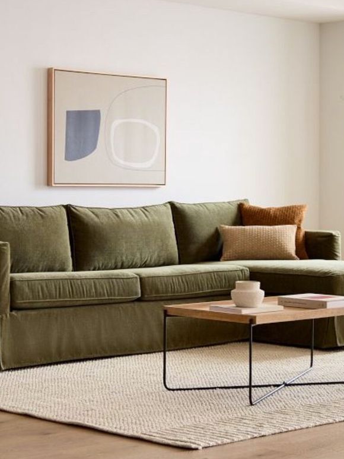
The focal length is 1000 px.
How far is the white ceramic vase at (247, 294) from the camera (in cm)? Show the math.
Opposite edges: (230, 294), (264, 294)
Actual size ≈ 14.5 cm
Size in pixels = 264 − 230 = 34 px
Distance from the camera = focal length × actual size ÷ size in pixels = 1000 × 14.5 ÷ 34 = 426.5 cm
